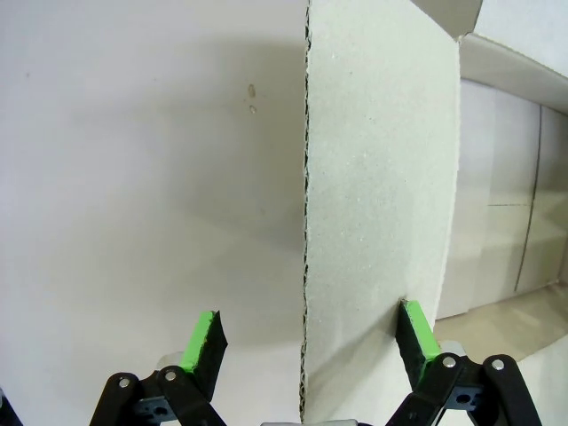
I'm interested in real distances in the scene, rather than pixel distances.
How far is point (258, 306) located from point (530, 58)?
11.31 inches

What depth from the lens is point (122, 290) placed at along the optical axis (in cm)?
24.1

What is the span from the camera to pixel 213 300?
258mm

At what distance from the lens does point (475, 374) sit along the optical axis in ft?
0.281

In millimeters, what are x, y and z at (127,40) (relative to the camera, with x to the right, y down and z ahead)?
(-118, -134, 197)

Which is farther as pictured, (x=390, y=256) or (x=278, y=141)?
(x=278, y=141)

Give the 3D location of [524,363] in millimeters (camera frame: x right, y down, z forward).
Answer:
(227, 137, 220)

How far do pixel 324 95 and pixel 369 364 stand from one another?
0.117 meters

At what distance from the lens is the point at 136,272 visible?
24.0 centimetres

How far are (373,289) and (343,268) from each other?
0.063 feet

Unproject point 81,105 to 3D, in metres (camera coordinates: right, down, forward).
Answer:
(-0.155, -0.086, 0.202)

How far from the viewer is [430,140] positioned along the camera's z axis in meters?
0.127

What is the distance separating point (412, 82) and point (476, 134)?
0.201 meters

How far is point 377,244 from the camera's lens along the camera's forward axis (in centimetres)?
12.4

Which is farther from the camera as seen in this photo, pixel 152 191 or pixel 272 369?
pixel 272 369

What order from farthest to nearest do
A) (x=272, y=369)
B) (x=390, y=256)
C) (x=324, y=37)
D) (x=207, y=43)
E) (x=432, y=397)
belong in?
(x=272, y=369) > (x=207, y=43) > (x=390, y=256) > (x=324, y=37) > (x=432, y=397)

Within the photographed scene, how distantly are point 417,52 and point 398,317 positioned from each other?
0.118 metres

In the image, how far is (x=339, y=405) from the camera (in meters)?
0.136

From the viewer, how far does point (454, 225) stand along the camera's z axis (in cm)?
28.4

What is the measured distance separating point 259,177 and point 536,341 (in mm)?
320

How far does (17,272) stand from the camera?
0.217 metres

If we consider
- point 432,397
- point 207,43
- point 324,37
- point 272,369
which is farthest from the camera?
point 272,369

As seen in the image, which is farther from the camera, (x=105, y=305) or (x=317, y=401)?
(x=105, y=305)
